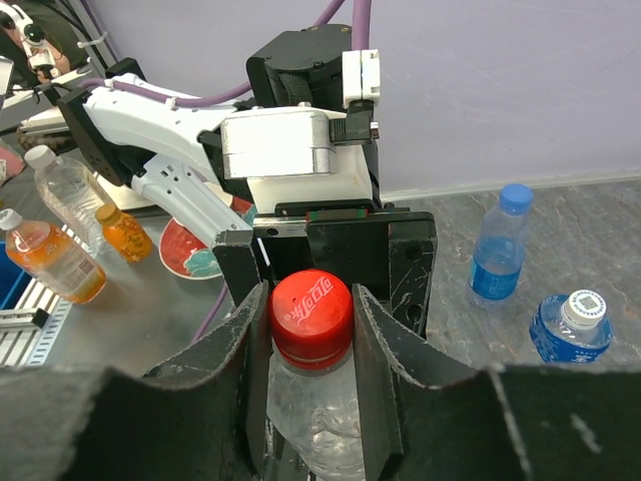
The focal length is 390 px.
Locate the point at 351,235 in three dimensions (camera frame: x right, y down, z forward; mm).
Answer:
(16, -3, 191)

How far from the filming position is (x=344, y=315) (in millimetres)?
127

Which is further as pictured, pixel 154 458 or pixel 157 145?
pixel 157 145

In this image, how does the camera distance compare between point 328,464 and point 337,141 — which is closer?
point 337,141

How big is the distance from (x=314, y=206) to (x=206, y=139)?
0.160 metres

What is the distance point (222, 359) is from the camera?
3.24 inches

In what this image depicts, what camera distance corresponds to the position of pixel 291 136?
144mm

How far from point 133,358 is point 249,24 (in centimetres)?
55.3

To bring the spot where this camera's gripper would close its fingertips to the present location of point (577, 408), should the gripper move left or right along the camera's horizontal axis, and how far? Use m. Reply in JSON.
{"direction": "right", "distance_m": 0.023}

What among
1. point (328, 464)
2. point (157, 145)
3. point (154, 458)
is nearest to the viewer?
point (154, 458)

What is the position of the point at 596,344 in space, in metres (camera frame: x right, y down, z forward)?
(0.256, 0.095, 0.357)

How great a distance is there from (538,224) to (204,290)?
0.589 m

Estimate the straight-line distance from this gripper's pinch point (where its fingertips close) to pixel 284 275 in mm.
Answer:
82

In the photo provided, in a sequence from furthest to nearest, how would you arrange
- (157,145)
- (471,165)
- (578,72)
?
(471,165) → (578,72) → (157,145)

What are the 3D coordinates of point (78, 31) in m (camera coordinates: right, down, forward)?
(-0.356, -0.311, 0.574)

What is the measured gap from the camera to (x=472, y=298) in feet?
1.968

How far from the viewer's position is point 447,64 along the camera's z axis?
2.036ft

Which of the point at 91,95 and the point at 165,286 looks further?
the point at 165,286

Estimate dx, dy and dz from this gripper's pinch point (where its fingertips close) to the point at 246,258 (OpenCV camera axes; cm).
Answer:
(-3.3, -1.3, 4.0)

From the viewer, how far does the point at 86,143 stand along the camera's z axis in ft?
1.414

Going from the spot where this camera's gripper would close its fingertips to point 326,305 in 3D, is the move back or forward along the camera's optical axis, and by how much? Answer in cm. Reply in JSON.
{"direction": "back", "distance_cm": 2.0}

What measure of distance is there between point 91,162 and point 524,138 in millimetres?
709

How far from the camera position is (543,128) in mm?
702

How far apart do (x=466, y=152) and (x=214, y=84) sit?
478 mm

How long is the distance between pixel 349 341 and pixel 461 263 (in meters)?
0.586

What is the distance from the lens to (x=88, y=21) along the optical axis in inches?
22.40

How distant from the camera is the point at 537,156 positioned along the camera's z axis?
0.749m
